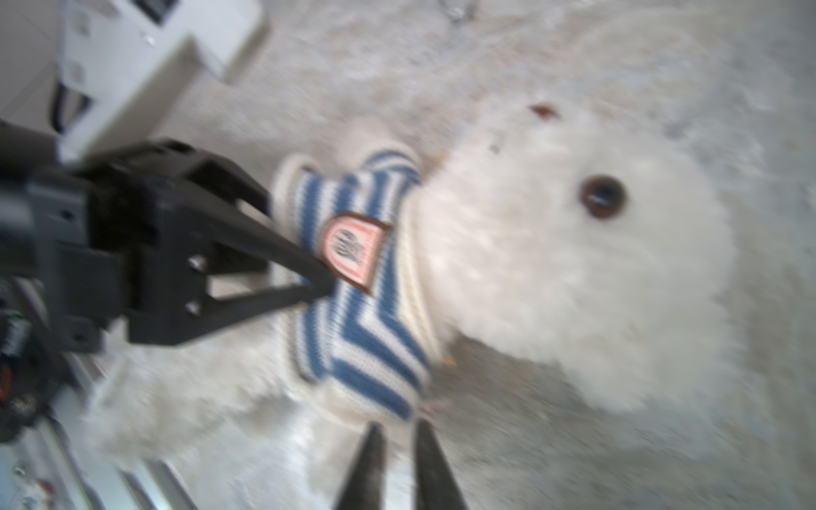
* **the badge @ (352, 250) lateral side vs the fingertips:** left
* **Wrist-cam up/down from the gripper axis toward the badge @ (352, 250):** up
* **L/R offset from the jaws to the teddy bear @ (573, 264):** 69 mm to the right
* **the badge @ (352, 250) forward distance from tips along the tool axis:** 67 mm
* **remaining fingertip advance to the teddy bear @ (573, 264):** 35 mm
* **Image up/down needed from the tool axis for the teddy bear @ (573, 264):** up
